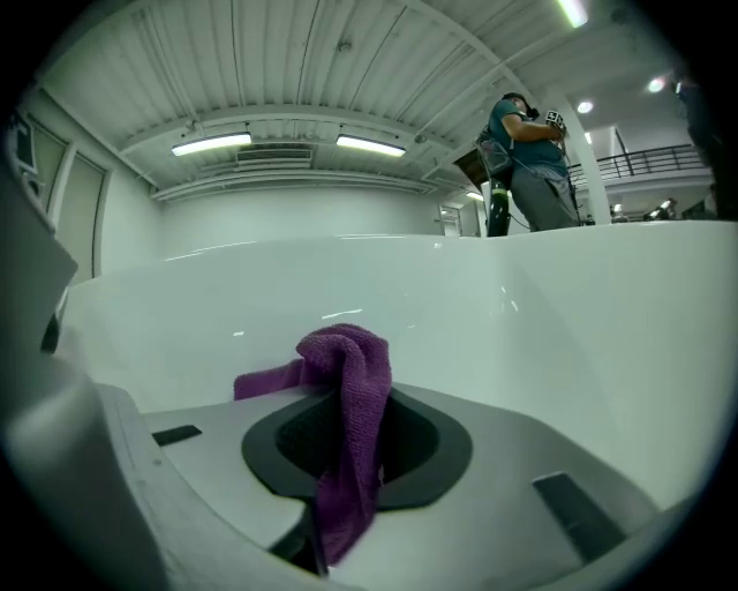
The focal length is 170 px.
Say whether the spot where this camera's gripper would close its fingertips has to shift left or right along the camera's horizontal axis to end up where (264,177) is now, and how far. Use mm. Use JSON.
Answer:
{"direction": "left", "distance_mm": 1716}

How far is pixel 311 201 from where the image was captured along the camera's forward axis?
9.546 feet

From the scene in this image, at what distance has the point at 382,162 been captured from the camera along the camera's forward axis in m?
2.88

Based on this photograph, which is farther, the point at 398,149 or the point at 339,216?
the point at 339,216

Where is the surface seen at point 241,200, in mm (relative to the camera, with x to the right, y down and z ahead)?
(-2210, -1614, 2421)

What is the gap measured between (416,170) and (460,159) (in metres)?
0.92

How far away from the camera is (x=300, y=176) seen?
253.3 centimetres

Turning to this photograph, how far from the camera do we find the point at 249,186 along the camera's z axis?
2411 mm

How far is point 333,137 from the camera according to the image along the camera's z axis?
2145 mm

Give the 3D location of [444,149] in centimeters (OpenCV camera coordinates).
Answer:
(134.5, -253.7, 241.3)

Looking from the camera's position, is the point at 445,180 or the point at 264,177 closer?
the point at 264,177

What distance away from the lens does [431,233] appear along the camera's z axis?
4.09m

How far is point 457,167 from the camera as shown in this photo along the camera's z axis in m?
2.90

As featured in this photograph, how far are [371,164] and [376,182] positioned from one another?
0.39 m

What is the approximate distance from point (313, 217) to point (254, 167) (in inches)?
51.46

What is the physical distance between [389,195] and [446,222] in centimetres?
191.0

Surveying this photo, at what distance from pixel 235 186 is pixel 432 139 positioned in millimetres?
3426

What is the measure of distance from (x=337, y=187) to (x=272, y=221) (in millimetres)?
1390

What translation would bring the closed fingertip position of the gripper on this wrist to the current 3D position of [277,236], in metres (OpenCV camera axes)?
(-1.569, -1.036, 2.623)

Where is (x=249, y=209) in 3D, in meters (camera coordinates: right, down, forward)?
(-2.057, -1.444, 2.498)

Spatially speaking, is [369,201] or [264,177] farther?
[369,201]

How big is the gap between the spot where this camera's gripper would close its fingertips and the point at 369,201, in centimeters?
378.5

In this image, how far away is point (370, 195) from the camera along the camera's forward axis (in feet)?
11.02

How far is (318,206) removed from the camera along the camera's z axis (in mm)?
2969
